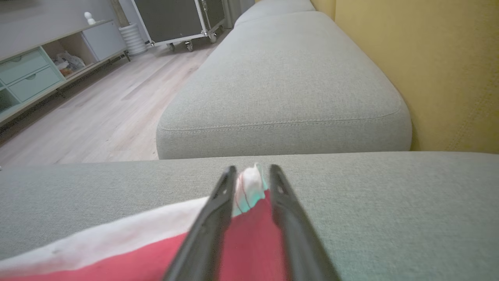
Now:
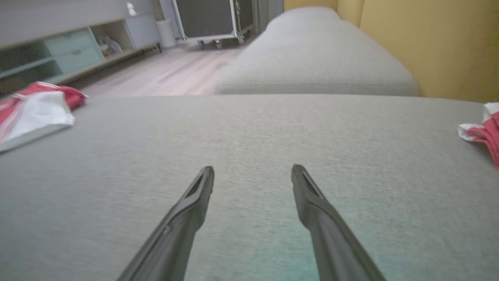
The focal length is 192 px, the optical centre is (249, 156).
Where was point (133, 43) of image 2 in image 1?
[96, 56]
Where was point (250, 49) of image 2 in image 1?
[203, 68]
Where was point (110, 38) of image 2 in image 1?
[70, 54]
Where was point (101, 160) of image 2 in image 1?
out of view
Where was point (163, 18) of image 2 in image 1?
[127, 22]
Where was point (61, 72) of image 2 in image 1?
[16, 102]
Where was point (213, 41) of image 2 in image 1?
[183, 42]
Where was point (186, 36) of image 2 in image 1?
[153, 41]
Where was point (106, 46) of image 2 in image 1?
[66, 63]
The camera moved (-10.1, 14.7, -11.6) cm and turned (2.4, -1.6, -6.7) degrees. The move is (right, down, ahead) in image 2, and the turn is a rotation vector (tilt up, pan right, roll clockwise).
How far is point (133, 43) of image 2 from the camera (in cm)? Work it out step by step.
Match in image 1: (96, 56)
Lens distortion: too large to triangulate
Depth ~ 227.5 cm
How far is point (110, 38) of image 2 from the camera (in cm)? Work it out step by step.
Match in image 1: (70, 54)
Lens distortion: too large to triangulate
Depth ~ 225.4 cm
